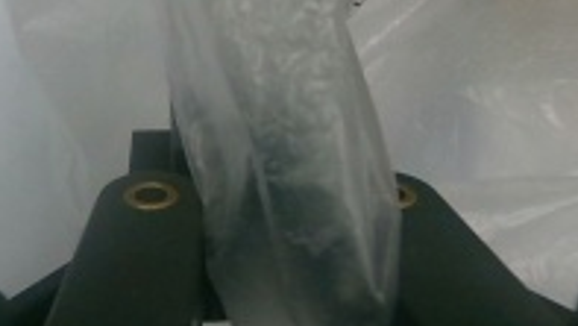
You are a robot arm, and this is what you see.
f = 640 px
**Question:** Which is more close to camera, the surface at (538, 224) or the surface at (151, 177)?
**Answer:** The surface at (151, 177) sits closer.

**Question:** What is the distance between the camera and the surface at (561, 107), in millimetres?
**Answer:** About 147 mm from the camera.

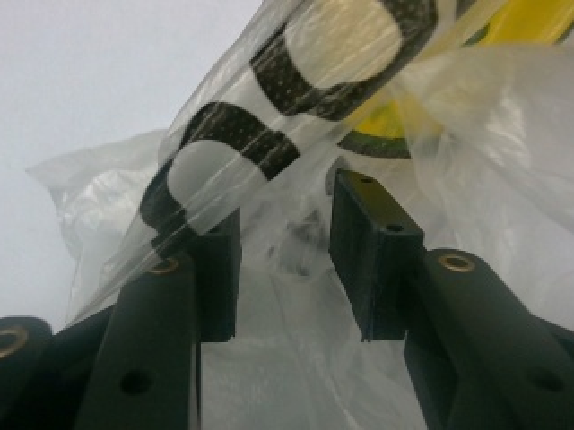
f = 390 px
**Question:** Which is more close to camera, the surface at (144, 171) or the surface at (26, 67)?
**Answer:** The surface at (144, 171) sits closer.

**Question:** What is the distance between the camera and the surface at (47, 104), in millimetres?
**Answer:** About 166 mm from the camera.

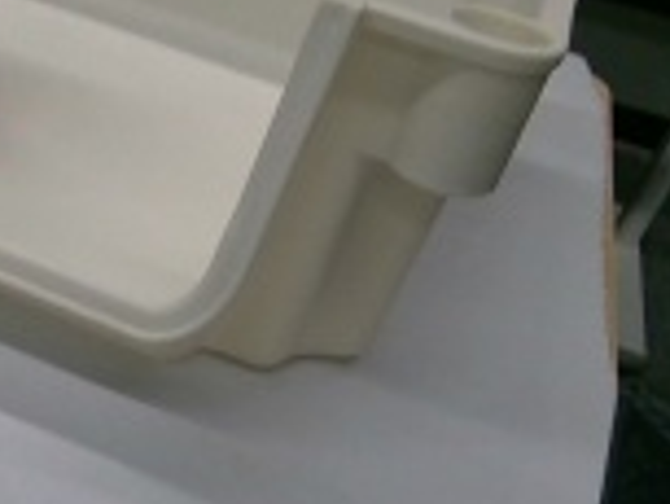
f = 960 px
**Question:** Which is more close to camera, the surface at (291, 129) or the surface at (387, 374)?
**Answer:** The surface at (291, 129) sits closer.

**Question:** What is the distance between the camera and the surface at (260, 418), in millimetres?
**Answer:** About 189 mm from the camera.

